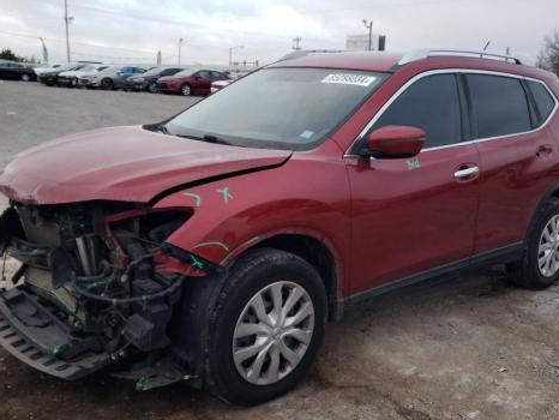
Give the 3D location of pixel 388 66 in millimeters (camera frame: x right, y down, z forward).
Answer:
(689, -908, 3979)

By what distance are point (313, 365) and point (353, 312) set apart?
3.22 ft

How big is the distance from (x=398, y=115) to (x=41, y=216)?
6.95 ft

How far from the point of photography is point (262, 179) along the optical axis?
10.3ft

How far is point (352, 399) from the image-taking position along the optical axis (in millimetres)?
3390

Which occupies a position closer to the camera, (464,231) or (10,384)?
(10,384)

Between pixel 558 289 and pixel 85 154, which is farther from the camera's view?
pixel 558 289

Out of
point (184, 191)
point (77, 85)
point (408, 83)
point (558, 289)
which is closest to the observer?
point (184, 191)

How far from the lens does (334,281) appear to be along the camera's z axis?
3.52 m

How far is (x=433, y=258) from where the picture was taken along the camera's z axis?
410 cm

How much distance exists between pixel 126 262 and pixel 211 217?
1.53 ft

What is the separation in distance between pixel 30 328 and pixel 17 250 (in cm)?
50

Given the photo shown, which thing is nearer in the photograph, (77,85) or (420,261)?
(420,261)

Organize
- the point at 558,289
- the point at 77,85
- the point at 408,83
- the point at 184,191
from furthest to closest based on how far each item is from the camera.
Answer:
1. the point at 77,85
2. the point at 558,289
3. the point at 408,83
4. the point at 184,191

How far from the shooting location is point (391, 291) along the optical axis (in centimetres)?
388

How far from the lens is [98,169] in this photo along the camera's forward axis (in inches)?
122

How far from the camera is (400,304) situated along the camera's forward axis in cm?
486

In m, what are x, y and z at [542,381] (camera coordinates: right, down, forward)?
(1.57, 1.02, 3.64)

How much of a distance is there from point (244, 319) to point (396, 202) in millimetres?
1204

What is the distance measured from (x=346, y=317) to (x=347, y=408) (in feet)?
4.25

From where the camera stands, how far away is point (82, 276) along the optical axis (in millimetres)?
3123

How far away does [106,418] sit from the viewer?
316 centimetres

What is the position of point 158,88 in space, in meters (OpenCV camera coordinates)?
(-6.30, -6.37, 33.38)
